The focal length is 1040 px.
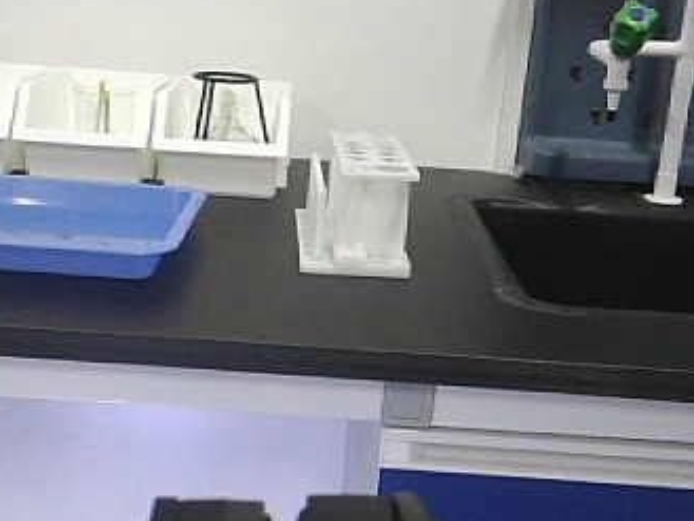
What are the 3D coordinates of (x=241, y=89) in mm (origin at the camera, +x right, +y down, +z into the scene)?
(-127, -205, 1254)

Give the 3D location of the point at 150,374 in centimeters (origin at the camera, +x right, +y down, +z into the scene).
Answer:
(-14.5, 8.5, 76.0)

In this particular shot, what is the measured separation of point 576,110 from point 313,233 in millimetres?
558

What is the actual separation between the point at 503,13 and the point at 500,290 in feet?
2.069

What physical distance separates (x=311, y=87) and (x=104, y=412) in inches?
21.51

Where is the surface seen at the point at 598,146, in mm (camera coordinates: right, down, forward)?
(333, -150, 1419)

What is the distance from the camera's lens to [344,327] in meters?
0.798

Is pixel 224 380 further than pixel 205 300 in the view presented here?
No

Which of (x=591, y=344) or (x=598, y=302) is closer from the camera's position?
(x=591, y=344)

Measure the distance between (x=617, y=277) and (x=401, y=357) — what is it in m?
0.611

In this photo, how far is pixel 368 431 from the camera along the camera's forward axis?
0.866 m

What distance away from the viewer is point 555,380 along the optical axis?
0.767 m

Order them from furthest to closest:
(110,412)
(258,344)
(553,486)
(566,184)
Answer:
1. (566,184)
2. (110,412)
3. (553,486)
4. (258,344)

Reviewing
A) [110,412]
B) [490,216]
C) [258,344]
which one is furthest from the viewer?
[490,216]

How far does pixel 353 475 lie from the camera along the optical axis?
39.39 inches

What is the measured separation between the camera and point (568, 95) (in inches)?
56.17

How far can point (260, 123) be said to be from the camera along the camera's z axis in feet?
4.245

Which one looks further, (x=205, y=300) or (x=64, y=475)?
(x=64, y=475)

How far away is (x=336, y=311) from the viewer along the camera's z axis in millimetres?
839

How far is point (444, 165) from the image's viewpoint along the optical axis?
4.849 feet

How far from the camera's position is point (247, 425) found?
3.907ft

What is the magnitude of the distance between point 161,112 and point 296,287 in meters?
0.399

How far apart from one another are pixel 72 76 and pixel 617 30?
2.274 feet
